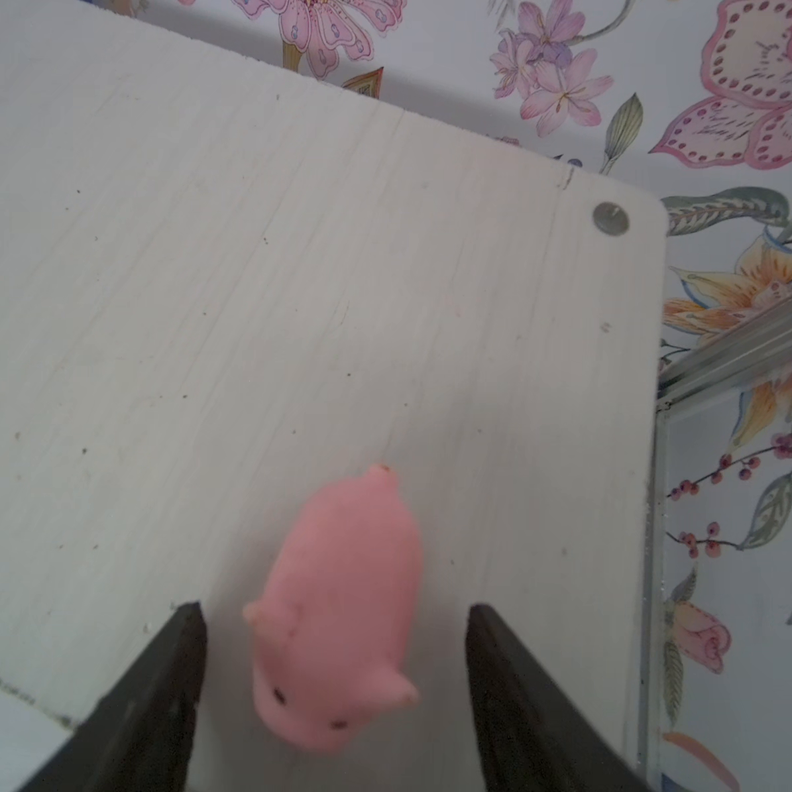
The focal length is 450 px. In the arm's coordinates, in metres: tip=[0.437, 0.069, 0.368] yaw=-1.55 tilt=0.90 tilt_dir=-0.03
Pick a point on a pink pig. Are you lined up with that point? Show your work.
Pink pig: at (342, 605)
Going straight down, the gripper lands at: (328, 629)
Offset right in the image ≈ 0.002 m
Offset up in the image ≈ 0.005 m
Image right, in the arm's axes = (cos(yaw), sin(yaw)) = (cos(-1.55), sin(-1.55)) = (0.021, -1.000)
Image up, in the arm's axes = (-sin(yaw), cos(yaw)) = (1.000, 0.021)
Move = offset right · image right + offset up · image up = 0.002 · (0.021, -1.000) + 0.005 · (1.000, 0.021) = (0.005, -0.002) m
Target = tip + move = (0.437, 0.069) + (0.005, -0.002) = (0.442, 0.067) m
Length of the move = √(0.005² + (-0.002)²) = 0.005 m
Lined up (within 0.02 m)? 0.005 < 0.02, so yes
